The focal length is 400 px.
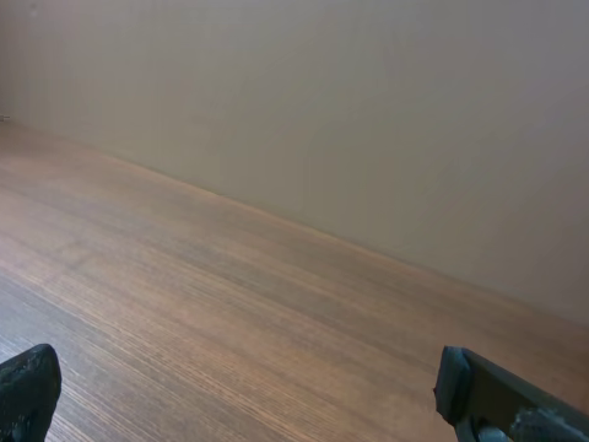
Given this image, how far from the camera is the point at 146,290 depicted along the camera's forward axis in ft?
1.360

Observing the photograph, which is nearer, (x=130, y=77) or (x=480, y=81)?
(x=480, y=81)

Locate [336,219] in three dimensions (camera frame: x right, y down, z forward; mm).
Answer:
(66, -3, 652)

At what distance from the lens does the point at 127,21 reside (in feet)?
2.213

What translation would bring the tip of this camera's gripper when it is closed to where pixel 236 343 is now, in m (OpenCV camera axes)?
(-0.046, 0.082, 0.282)

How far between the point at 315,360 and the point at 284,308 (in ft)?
0.255

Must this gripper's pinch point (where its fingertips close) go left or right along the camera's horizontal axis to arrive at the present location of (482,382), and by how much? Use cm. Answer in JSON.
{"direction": "right", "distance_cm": 4.8}

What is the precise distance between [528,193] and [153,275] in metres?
0.488

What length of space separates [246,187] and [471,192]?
1.148ft

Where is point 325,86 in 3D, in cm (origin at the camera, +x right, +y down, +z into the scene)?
(4.5, -19.9, 59.6)

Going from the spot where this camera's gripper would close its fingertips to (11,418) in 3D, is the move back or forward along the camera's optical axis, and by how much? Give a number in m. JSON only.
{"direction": "back", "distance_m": 0.023}

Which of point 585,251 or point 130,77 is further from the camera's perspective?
point 130,77

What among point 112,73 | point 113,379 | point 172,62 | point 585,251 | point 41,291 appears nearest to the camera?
point 113,379

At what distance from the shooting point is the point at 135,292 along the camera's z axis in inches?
15.98

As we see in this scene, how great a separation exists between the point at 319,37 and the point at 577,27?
303mm

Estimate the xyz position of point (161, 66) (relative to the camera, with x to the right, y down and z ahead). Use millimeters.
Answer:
(-235, -272, 679)

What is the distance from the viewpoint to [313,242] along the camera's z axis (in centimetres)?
61.9

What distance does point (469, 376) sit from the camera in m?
0.089

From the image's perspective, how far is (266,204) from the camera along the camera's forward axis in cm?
68.8

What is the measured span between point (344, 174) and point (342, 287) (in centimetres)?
19.2

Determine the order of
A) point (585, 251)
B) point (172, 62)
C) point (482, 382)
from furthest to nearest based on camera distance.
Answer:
point (172, 62) > point (585, 251) > point (482, 382)

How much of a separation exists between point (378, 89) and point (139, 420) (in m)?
0.498

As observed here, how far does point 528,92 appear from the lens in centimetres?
51.5

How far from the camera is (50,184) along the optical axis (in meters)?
0.591

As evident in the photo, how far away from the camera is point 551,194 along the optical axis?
54.1 cm

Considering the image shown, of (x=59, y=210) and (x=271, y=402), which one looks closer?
(x=271, y=402)

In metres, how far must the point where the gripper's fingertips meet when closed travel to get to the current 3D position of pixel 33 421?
0.049
